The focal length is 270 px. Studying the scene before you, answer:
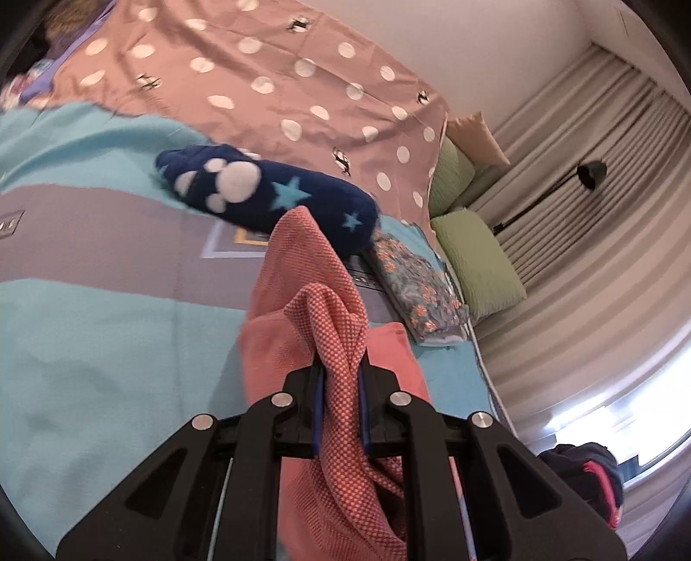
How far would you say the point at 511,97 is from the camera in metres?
1.029

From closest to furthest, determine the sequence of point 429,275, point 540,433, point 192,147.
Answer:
1. point 192,147
2. point 429,275
3. point 540,433

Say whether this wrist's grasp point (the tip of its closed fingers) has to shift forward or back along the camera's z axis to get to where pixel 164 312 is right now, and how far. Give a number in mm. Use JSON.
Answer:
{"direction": "forward", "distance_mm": 65}

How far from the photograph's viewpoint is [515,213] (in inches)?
45.36

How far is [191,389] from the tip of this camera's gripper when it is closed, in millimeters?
139

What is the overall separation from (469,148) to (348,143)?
2.466 feet

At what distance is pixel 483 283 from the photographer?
1004 millimetres

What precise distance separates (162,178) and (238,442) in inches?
16.23

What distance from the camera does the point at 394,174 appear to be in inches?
36.44

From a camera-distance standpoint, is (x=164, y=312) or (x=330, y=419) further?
(x=164, y=312)

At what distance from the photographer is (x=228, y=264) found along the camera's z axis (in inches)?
10.72

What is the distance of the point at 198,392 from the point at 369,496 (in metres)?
0.168

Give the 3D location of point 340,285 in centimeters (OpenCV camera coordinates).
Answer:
(-0.1, 0.2, 13.0)

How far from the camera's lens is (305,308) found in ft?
0.381

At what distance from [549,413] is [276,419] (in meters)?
1.455

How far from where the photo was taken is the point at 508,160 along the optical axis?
1177mm

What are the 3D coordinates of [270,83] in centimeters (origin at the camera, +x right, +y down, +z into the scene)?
(-20.9, -57.5, 59.5)

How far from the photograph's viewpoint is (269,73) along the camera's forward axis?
591 millimetres

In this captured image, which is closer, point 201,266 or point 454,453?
point 454,453

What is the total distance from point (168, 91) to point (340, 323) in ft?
2.110

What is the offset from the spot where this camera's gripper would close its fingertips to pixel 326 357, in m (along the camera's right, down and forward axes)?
(-0.006, -0.004, -0.027)

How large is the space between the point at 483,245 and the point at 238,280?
44.79 inches

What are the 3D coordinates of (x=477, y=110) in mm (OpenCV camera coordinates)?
(737, -932, 1093)

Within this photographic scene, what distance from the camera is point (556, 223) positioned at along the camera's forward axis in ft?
3.109

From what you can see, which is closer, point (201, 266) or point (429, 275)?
point (201, 266)

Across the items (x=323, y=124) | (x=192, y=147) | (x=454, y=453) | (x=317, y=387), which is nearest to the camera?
(x=454, y=453)

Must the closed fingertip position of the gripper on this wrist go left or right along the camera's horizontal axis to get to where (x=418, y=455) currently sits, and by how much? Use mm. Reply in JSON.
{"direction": "right", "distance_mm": 19}
